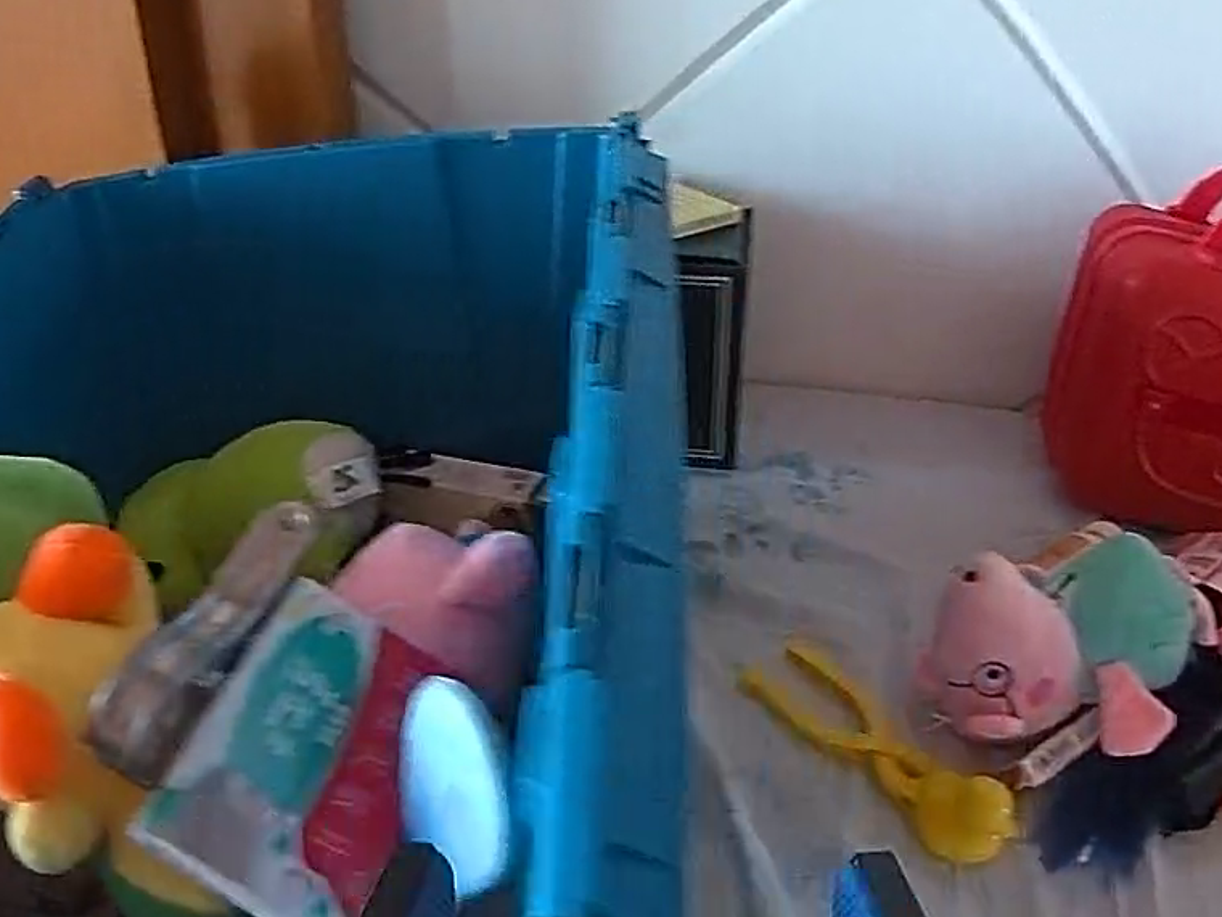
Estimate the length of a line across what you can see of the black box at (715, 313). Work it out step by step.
True size ≈ 20.5 cm
Opposite edges: (711, 190), (722, 469)
Size in pixels = √((722 - 711)² + (469 - 190)²) = 279 px
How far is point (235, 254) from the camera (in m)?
0.541
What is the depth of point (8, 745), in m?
0.239
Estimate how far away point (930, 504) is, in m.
0.712
